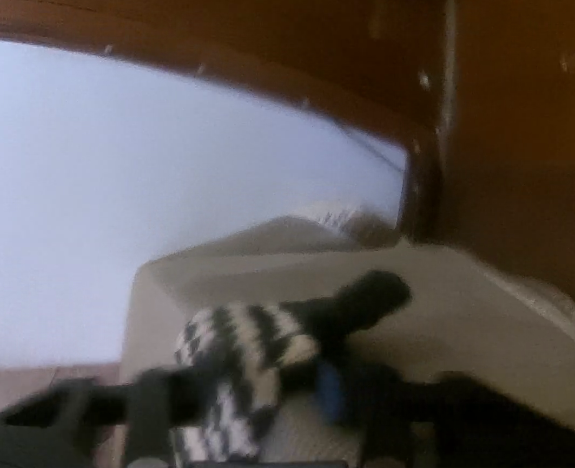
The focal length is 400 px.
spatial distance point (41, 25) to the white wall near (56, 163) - 193 mm
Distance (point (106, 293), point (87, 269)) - 41 mm
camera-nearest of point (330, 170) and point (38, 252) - Point (38, 252)
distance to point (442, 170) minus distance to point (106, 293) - 251 mm
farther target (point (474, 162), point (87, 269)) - Point (474, 162)
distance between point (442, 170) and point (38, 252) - 699 mm
